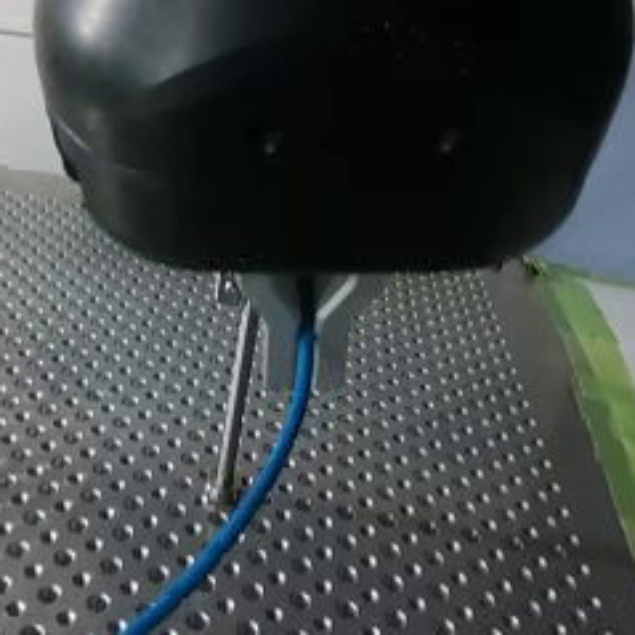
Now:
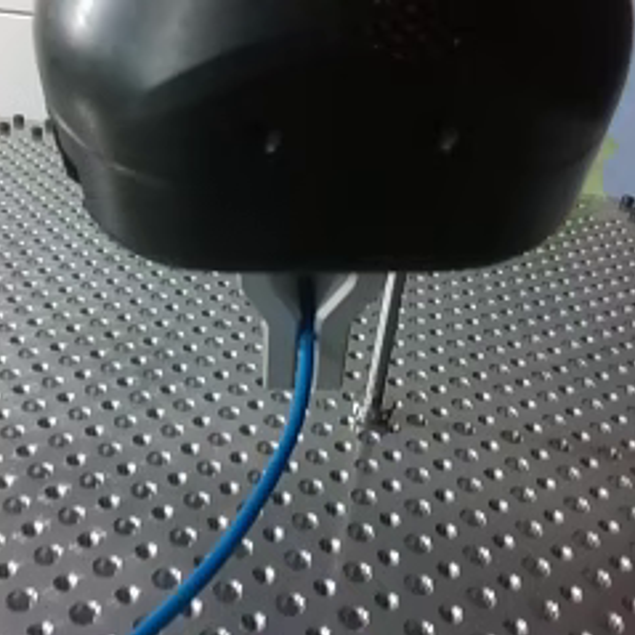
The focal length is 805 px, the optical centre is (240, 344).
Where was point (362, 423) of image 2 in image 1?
[215, 502]
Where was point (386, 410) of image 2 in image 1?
[236, 489]
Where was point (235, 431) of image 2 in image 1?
[92, 516]
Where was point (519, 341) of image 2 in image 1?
[367, 408]
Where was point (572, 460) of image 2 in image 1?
[395, 536]
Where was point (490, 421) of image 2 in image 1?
[329, 495]
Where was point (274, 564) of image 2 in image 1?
out of view
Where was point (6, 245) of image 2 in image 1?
out of view
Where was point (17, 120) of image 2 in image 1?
out of view
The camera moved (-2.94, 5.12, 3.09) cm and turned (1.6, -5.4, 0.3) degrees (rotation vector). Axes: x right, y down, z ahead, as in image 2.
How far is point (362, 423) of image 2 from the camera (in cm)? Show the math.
Match in image 1: (215, 502)
Lens distortion: small
Without the rotation = (215, 502) rotated by (-1.6, 5.4, -0.3) degrees = (292, 526)
Shift in y = 526 - 423 = 103 px
Pixels from centre = 526 - 344 = 182 px
Depth = (focal length · move down - pixels from centre · move ahead) / shift = (805 · 5.12 - 182 · 3.09) / 103 = (4121.6 - 562.38) / 103 = 3559.22 / 103 = 34.6 cm
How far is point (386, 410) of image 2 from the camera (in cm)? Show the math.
Match in image 1: (236, 489)
Lens distortion: small
Without the rotation = (236, 489) rotated by (-1.6, 5.4, -0.3) degrees = (313, 513)
Shift in y = 513 - 410 = 103 px
Pixels from centre = 513 - 344 = 169 px
Depth = (focal length · move down - pixels from centre · move ahead) / shift = (805 · 5.12 - 169 · 3.09) / 103 = (4121.6 - 522.21) / 103 = 3599.39 / 103 = 34.9 cm
